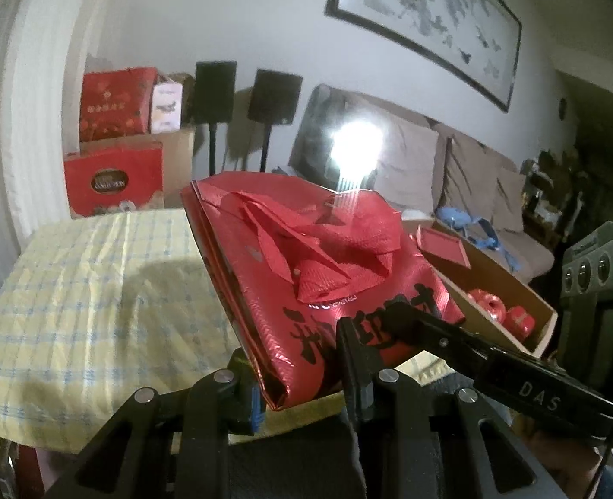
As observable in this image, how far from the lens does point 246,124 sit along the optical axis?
1097mm

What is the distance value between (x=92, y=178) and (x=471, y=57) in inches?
83.18

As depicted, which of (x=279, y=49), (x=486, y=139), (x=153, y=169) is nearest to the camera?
(x=153, y=169)

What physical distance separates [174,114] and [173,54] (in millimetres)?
440

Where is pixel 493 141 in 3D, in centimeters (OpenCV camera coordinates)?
(151.3, -88.6, 163.4)

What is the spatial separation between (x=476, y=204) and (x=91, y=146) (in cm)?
181.1

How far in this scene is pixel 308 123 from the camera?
3.813 ft

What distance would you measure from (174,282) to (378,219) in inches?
9.95

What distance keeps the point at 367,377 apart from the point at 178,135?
2.673ft

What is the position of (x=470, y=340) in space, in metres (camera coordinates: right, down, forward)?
(0.077, 0.042, 0.102)

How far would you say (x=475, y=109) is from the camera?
1.418 meters

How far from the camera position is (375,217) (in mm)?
174

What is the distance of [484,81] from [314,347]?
2159 millimetres

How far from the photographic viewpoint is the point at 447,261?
0.393 metres

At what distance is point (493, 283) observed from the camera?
466mm

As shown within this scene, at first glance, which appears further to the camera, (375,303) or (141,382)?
(141,382)

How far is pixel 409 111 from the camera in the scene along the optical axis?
1.172 metres

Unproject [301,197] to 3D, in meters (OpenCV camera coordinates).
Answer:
(-0.003, -0.033, 0.168)

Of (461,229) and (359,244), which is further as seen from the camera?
(461,229)

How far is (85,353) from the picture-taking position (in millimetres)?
180

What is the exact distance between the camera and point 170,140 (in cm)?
66.9

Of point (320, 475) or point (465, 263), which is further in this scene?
point (465, 263)

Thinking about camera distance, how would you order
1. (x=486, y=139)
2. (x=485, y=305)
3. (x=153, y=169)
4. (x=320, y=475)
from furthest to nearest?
(x=486, y=139)
(x=153, y=169)
(x=485, y=305)
(x=320, y=475)
